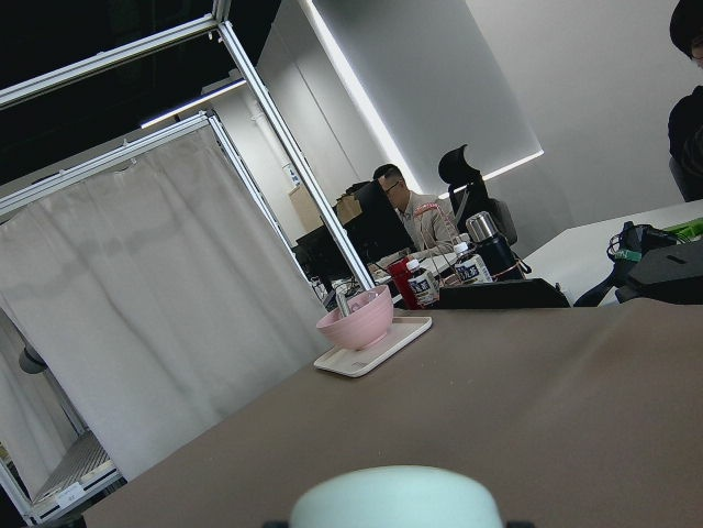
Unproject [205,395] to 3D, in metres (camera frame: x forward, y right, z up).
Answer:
(1.842, -0.532, -0.482)

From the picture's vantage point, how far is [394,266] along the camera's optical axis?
52.42 inches

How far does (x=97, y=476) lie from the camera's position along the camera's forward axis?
1.723m

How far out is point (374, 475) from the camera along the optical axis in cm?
12.7

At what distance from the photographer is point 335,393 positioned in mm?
1003

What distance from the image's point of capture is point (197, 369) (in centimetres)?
184.7

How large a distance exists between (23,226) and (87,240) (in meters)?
0.207

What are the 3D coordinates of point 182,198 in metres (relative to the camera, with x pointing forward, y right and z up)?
(1.915, -0.640, 0.240)

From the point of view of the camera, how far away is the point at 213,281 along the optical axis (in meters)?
1.902

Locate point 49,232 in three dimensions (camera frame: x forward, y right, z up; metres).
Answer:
(1.754, -1.047, 0.103)

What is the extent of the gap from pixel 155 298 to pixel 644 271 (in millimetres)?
1591

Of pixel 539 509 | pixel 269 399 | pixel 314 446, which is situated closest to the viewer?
pixel 539 509

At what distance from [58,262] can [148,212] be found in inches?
13.47

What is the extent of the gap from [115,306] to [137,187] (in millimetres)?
440

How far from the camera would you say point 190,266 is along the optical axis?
1888 millimetres

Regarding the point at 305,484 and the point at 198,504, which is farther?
the point at 198,504

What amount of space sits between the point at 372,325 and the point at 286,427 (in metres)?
0.305

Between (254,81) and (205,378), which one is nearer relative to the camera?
(254,81)

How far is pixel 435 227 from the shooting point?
288.0 centimetres

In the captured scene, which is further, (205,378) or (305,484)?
(205,378)

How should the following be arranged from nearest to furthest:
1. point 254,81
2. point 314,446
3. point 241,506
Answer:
point 241,506, point 314,446, point 254,81

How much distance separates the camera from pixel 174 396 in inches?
71.40

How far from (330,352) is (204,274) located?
2.623 ft
